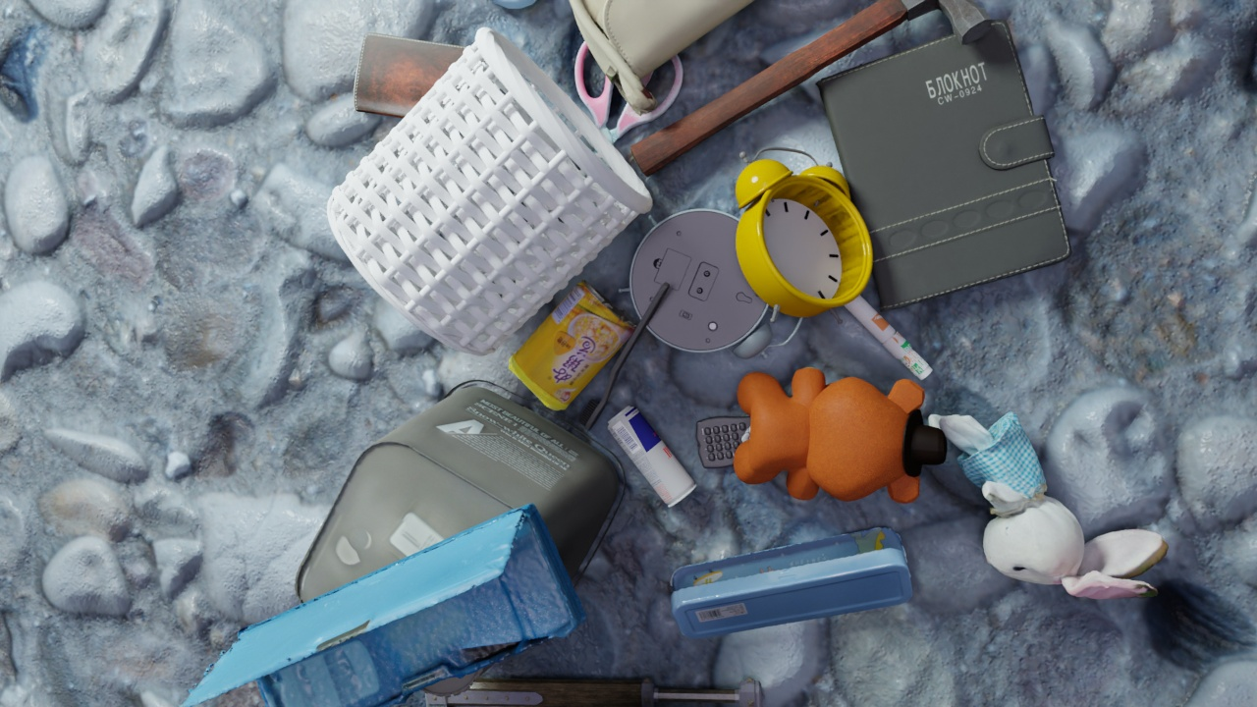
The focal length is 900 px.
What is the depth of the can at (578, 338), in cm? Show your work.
Opposite edges: (609, 305), (530, 391)
Actual size ~ 10.3 cm
Size in the image = sqrt((609 - 530)**2 + (391 - 305)**2) = 117 px
Distance from the camera = focal length * actual size / size in the image = 900 * 10.3 / 117 = 79.2 cm
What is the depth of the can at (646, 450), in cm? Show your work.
Opposite edges: (618, 413), (684, 498)
Actual size ~ 9.7 cm
Size in the image = sqrt((684 - 618)**2 + (498 - 413)**2) = 108 px
Distance from the camera = focal length * actual size / size in the image = 900 * 9.7 / 108 = 80.8 cm
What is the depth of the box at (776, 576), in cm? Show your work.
Opposite edges: (672, 608), (907, 561)
Actual size ~ 21.3 cm
Size in the image = sqrt((907 - 672)**2 + (608 - 561)**2) = 240 px
Distance from the camera = focal length * actual size / size in the image = 900 * 21.3 / 240 = 79.9 cm
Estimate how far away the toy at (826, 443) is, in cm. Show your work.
Opposite edges: (737, 446), (943, 460)
Actual size ~ 17.1 cm
Size in the image = sqrt((943 - 737)**2 + (460 - 446)**2) = 206 px
Distance from the camera = focal length * actual size / size in the image = 900 * 17.1 / 206 = 74.7 cm
